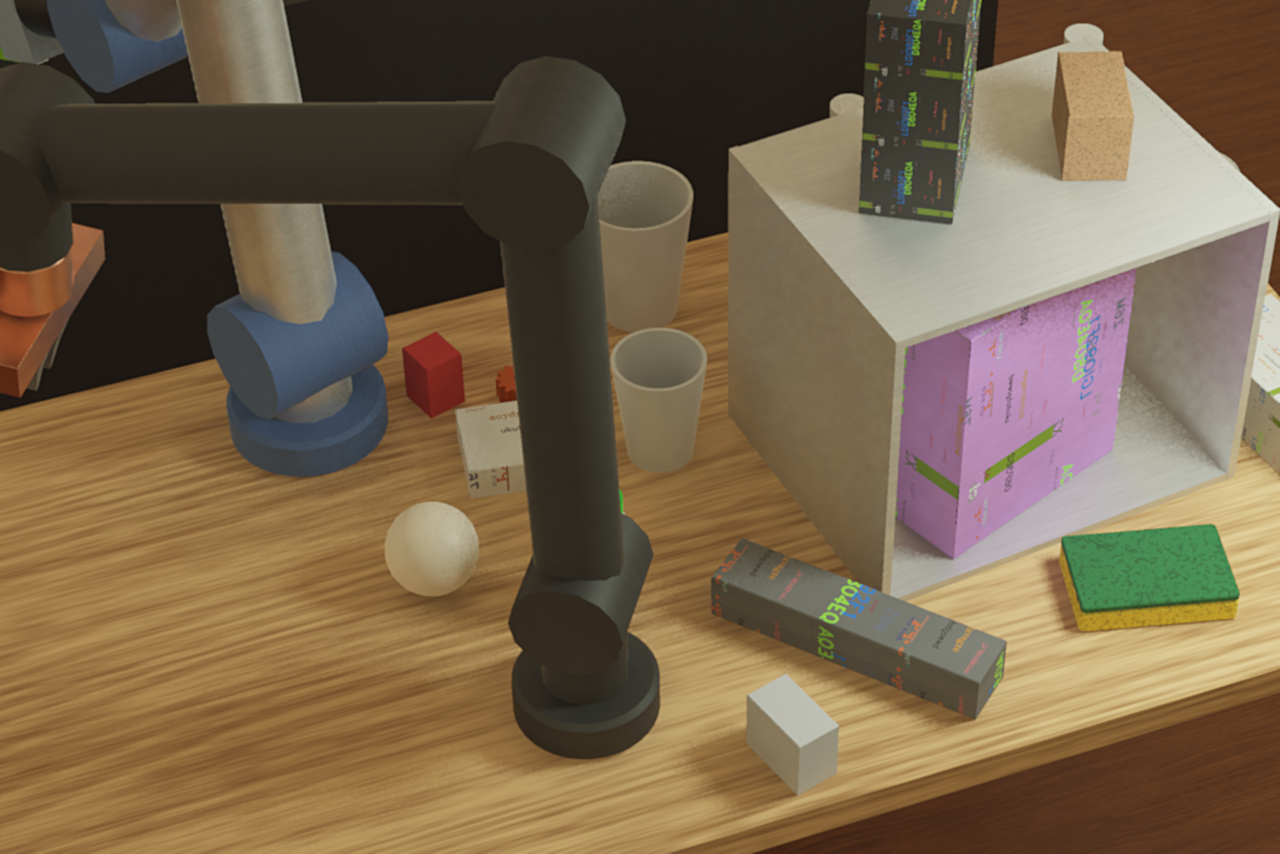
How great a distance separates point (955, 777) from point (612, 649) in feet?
0.847

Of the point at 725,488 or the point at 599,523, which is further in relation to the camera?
the point at 725,488

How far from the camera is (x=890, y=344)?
1.839 m

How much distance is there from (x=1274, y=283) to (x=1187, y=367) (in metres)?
1.547

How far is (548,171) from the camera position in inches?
62.01

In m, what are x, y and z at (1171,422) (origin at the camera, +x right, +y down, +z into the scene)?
(0.399, -0.003, 2.128)

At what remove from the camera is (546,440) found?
1.734m

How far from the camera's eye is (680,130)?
261.6 centimetres

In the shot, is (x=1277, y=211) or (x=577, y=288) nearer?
(x=577, y=288)

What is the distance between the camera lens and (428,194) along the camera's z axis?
1.626 metres

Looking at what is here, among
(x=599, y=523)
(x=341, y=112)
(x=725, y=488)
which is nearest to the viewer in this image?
(x=341, y=112)

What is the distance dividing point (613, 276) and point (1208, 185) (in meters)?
0.479

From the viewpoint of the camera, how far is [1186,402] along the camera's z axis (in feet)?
6.917

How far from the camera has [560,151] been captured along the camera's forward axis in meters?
1.571

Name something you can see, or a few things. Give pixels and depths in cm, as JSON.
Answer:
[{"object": "cup", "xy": [643, 243], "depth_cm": 215.2}, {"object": "block", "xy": [433, 374], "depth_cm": 212.9}]

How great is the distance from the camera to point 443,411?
215.9 centimetres

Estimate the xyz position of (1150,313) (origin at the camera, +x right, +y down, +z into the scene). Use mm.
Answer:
(381, -85, 2115)

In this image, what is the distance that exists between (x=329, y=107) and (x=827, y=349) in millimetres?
446
